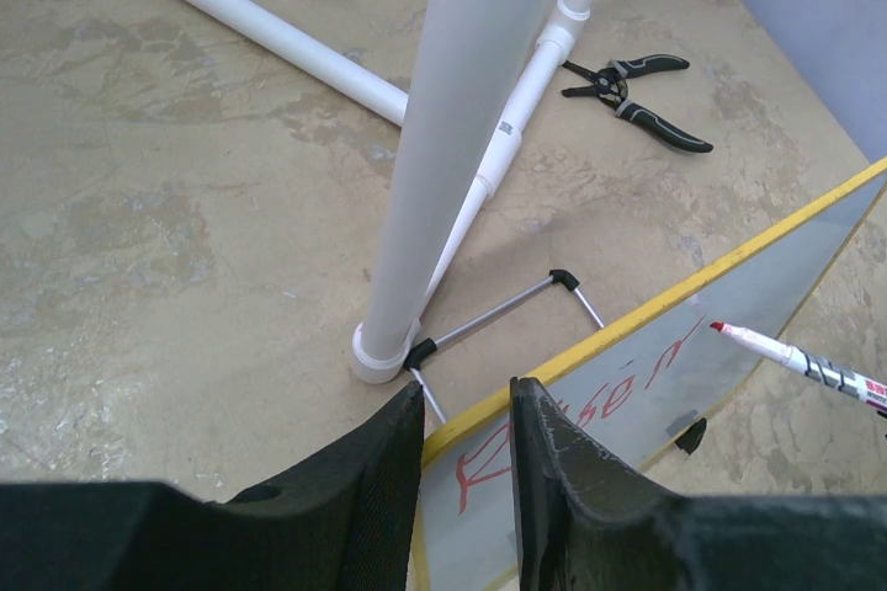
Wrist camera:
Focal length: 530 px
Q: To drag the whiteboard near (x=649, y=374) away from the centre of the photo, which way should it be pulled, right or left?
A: Right.
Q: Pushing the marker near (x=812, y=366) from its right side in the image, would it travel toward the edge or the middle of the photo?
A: The middle.
